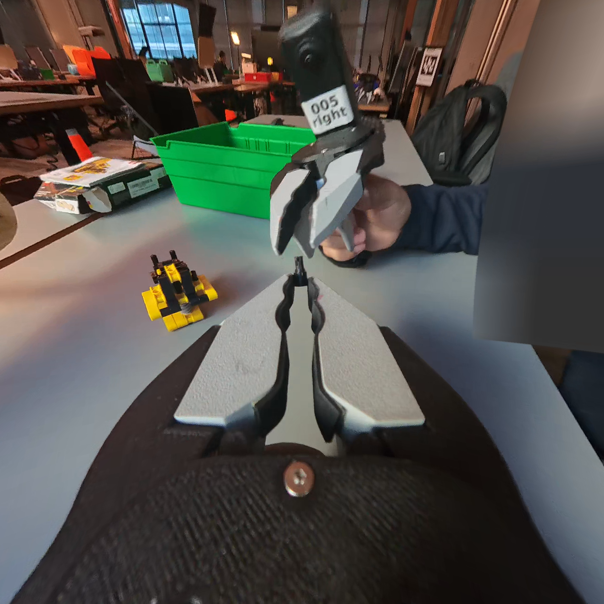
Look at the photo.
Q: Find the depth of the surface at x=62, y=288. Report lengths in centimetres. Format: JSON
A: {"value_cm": 27.9}
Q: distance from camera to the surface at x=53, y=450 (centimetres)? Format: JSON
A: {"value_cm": 16.0}
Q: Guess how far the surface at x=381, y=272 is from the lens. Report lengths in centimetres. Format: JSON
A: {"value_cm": 31.5}
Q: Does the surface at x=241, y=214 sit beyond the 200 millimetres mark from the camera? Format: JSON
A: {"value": true}
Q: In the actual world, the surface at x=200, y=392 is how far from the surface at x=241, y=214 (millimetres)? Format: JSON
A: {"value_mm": 404}
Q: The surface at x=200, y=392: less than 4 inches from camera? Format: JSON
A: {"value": true}
